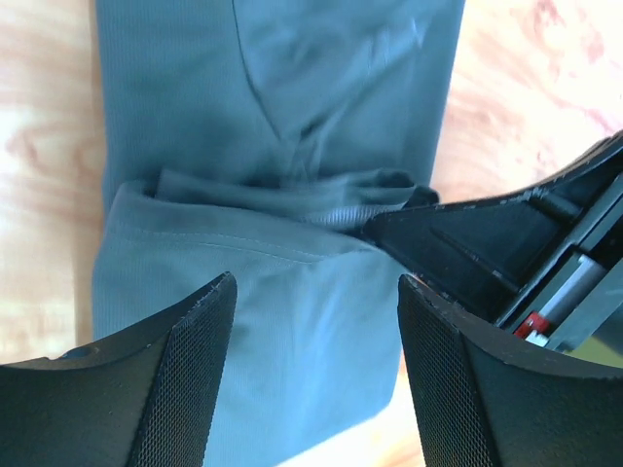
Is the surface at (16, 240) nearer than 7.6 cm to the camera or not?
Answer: No.
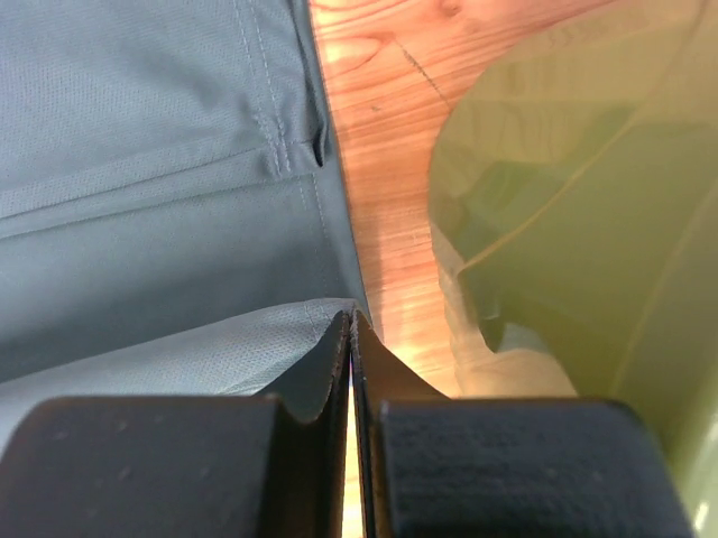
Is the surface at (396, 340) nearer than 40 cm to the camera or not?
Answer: Yes.
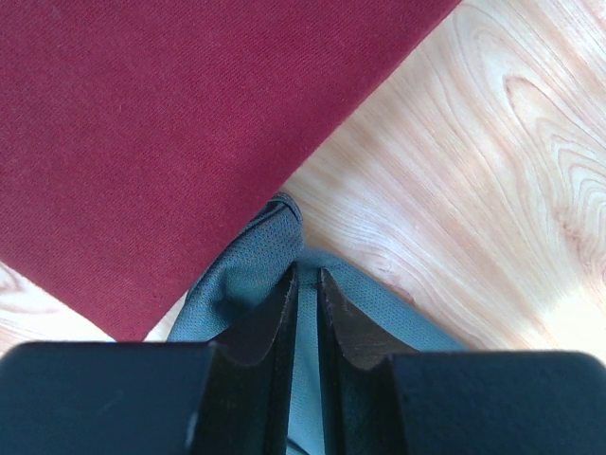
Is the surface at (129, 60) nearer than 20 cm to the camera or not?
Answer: Yes.
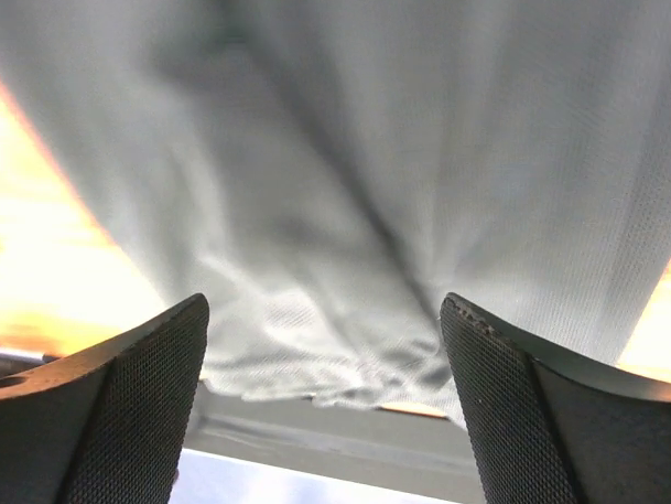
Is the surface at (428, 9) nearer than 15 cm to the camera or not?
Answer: Yes.
